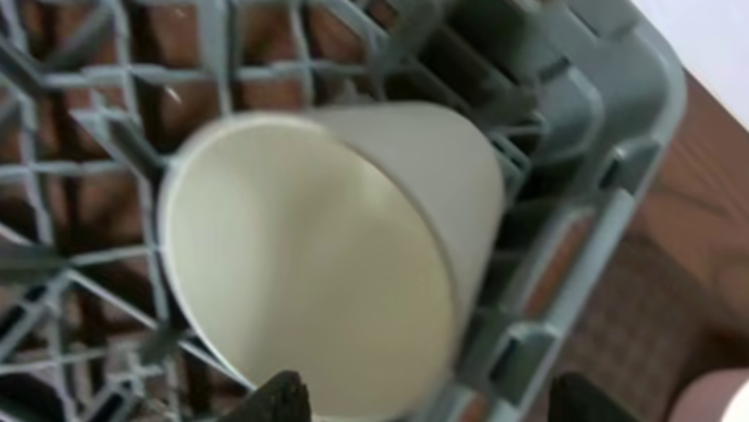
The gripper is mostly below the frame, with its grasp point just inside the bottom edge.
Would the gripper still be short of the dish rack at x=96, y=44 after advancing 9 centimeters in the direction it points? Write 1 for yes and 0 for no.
1
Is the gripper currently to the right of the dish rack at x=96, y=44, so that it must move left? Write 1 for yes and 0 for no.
1
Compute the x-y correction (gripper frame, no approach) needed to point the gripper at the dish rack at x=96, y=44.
left by 14.2 centimeters, up by 4.4 centimeters
